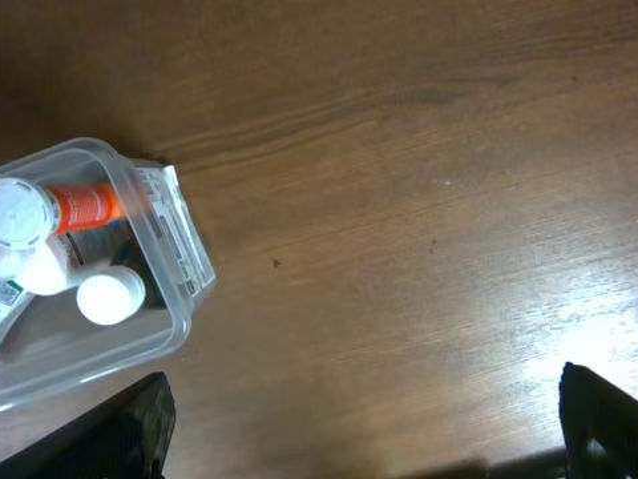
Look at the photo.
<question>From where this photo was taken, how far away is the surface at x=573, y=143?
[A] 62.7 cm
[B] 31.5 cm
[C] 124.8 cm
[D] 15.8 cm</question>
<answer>[B] 31.5 cm</answer>
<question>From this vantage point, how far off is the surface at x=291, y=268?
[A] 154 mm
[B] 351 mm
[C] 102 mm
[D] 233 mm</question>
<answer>[B] 351 mm</answer>
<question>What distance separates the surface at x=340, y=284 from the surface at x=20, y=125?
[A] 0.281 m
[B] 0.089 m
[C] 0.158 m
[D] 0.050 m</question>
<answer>[A] 0.281 m</answer>
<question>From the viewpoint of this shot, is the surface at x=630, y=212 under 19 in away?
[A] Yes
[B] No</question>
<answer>[A] Yes</answer>
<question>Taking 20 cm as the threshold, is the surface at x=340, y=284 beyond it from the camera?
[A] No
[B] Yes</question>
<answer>[B] Yes</answer>
